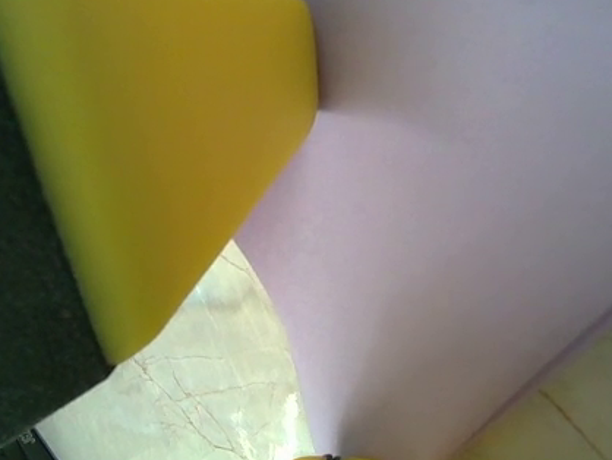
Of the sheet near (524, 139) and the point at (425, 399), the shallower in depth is the sheet near (524, 139).
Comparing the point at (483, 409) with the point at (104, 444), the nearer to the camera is the point at (483, 409).
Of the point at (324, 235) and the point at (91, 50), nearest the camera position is the point at (91, 50).
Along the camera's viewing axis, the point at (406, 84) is 62mm out.
